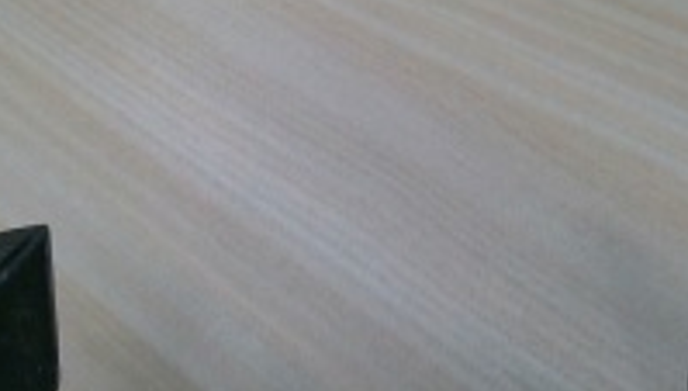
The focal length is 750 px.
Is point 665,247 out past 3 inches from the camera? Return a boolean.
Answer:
true
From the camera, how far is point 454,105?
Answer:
~6.0 inches
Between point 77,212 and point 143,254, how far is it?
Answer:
~0.7 inches
